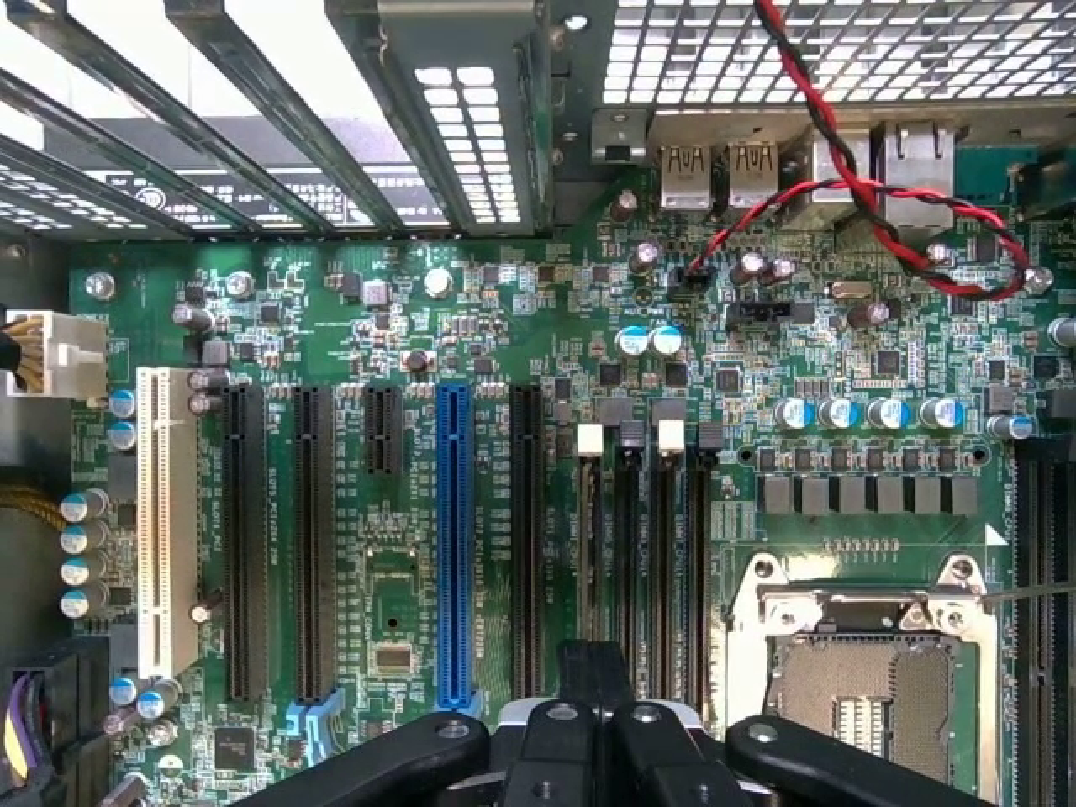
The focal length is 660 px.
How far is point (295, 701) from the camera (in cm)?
18.5
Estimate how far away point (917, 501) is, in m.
0.184
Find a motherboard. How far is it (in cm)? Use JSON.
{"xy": [379, 469], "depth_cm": 18.5}
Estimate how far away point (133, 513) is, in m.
0.194
